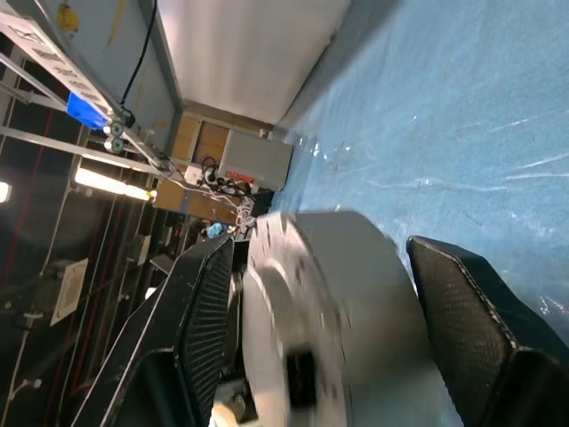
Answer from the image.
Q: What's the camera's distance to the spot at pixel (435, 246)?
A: 3.5 inches.
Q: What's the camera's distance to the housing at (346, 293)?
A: 3.2 inches.
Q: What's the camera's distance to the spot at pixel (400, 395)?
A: 3.1 inches.
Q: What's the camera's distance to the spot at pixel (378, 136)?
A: 15.5 inches.
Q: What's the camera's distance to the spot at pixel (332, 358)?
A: 3.0 inches.
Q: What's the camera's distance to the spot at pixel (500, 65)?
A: 8.8 inches.
